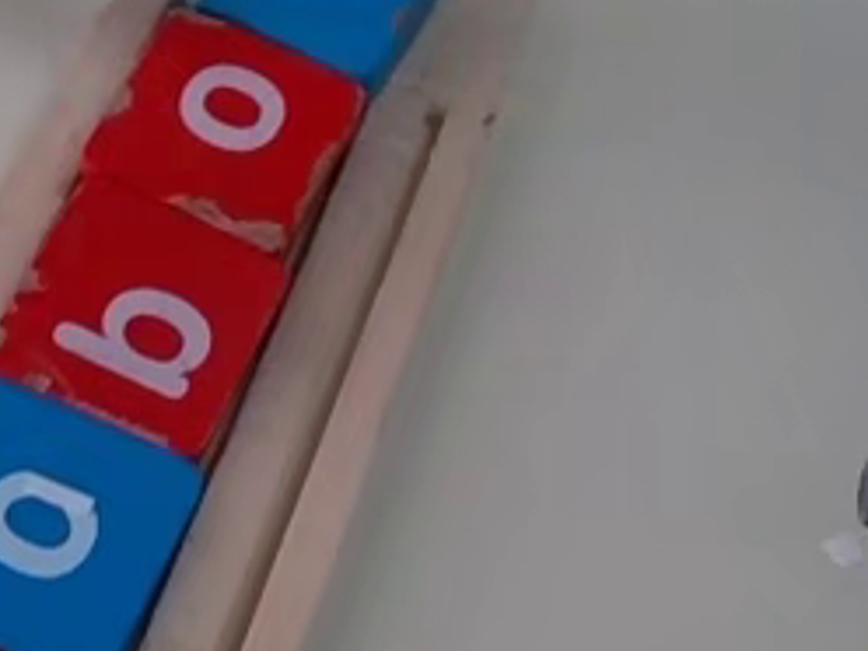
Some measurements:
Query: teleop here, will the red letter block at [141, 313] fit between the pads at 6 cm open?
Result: Yep
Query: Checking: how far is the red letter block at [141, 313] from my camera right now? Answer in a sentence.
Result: The distance from the camera to the red letter block at [141, 313] is 7.3 in.
